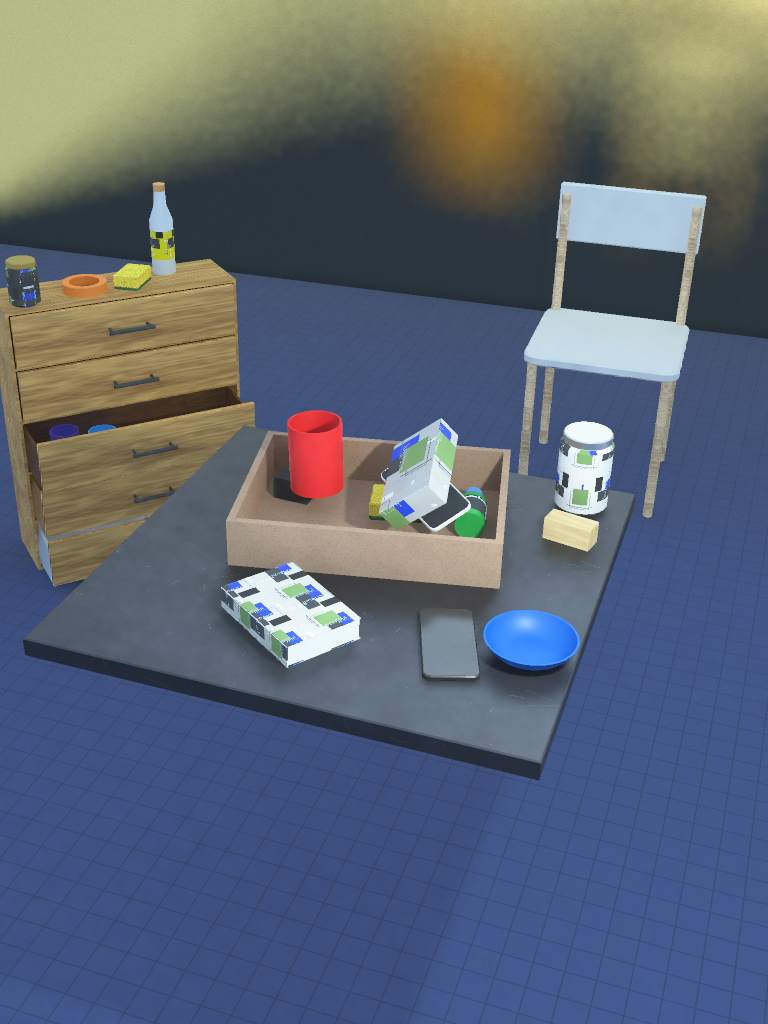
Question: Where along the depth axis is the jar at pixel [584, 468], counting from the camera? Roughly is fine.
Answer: 1.9 meters

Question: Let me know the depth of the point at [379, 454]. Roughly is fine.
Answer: 2.0 meters

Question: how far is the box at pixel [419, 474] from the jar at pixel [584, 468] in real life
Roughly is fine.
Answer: 0.3 meters

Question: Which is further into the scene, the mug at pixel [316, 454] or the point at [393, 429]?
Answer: the point at [393, 429]

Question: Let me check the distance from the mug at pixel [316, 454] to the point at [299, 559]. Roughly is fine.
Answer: 0.2 meters

